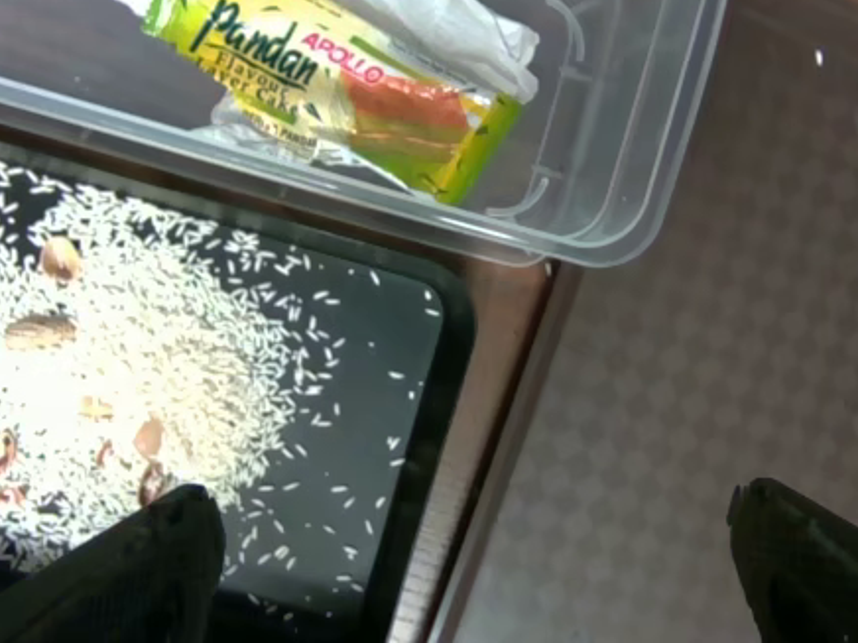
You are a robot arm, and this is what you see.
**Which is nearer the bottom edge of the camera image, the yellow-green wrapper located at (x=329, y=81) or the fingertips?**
The fingertips

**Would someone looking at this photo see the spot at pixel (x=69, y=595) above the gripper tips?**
No

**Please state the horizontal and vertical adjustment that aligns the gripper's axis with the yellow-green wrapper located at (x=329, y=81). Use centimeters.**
Left by 5.5 cm / up by 3.6 cm

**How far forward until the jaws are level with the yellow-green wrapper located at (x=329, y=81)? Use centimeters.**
18.8 cm

